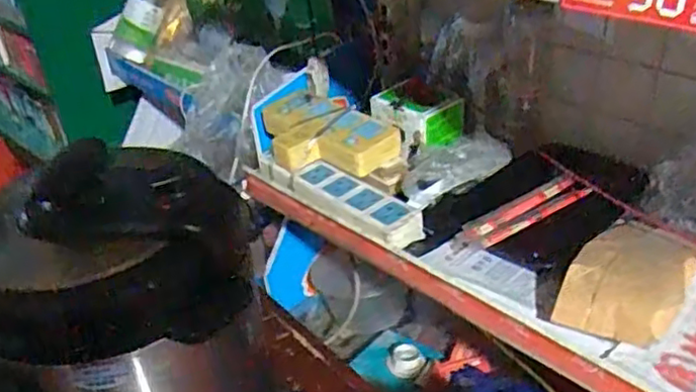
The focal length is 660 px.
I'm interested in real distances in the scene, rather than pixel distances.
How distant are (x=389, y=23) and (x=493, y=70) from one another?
0.645 ft

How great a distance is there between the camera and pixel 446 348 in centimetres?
97.7

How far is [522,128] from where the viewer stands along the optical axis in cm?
83.6

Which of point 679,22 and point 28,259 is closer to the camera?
point 679,22

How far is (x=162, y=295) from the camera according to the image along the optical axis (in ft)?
1.80

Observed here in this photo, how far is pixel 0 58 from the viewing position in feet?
5.26

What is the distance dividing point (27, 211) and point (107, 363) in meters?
0.15

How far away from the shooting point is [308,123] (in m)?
0.82

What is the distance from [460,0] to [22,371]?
0.65m

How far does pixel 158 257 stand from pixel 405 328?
0.59 meters

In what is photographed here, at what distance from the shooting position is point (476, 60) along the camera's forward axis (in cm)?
82.9

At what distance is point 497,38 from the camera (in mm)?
810

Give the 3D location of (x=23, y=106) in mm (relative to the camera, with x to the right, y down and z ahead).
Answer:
(-781, -216, 1588)

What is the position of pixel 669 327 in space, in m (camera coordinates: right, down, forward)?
(0.288, 0.118, 0.591)

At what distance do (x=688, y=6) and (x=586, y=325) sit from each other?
29.4cm

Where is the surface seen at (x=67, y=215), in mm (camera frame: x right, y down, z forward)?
(-245, 17, 576)

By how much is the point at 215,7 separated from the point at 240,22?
0.07 m

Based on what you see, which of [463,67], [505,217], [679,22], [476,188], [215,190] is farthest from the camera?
[463,67]

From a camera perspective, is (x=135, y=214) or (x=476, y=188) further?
(x=476, y=188)

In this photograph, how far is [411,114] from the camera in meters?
0.82

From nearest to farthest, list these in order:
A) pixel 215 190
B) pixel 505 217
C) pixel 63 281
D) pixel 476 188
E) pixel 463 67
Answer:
pixel 63 281
pixel 215 190
pixel 505 217
pixel 476 188
pixel 463 67

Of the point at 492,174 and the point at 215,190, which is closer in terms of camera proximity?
the point at 215,190

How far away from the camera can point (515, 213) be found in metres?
0.71
